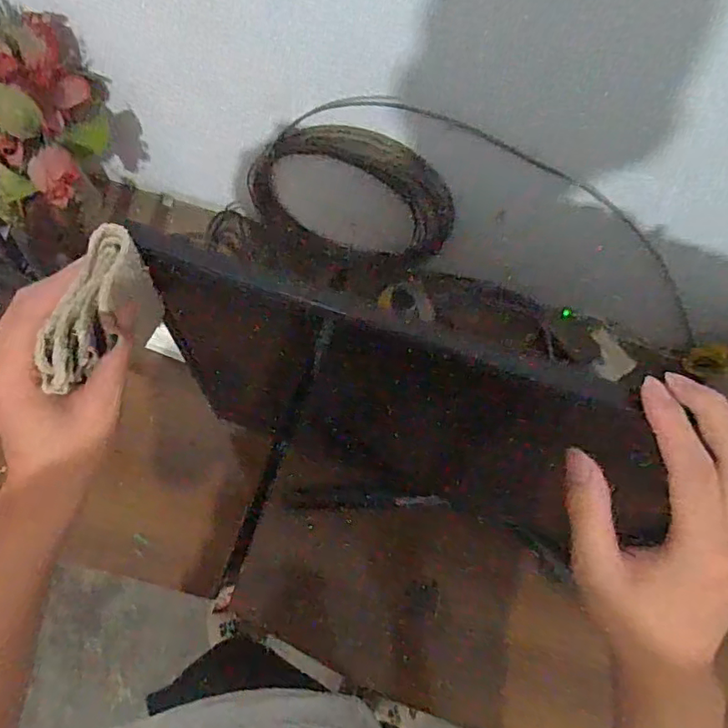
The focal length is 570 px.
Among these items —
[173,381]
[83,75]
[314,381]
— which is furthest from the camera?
[314,381]

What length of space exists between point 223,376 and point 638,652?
0.60 meters

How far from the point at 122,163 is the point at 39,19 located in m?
0.26

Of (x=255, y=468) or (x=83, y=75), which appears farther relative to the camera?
(x=255, y=468)

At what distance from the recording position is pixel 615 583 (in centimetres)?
30.4

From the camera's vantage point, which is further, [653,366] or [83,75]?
[653,366]

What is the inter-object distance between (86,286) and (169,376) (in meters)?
0.48

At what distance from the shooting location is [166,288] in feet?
2.36

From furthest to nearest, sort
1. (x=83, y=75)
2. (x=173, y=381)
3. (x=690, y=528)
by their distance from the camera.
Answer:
(x=173, y=381) > (x=83, y=75) > (x=690, y=528)

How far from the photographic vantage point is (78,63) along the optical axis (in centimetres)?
62.4

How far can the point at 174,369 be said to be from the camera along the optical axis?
75.1 centimetres

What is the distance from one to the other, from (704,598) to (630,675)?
6.0cm

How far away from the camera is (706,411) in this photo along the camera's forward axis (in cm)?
30.0

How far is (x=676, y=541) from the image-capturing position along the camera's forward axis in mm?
296

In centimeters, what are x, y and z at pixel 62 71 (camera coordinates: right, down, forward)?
(-33.9, -32.7, 60.9)

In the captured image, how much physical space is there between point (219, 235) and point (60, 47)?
0.32 meters

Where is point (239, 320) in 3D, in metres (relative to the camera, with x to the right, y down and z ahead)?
(-0.181, -0.062, 0.790)

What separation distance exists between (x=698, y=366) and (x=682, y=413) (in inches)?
20.68

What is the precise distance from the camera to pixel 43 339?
284 mm

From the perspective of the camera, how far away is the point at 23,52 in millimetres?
583

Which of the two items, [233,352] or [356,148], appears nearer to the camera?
[356,148]

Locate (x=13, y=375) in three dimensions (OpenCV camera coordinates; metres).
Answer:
(-0.193, 0.006, 0.291)

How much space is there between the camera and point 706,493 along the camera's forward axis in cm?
29.1
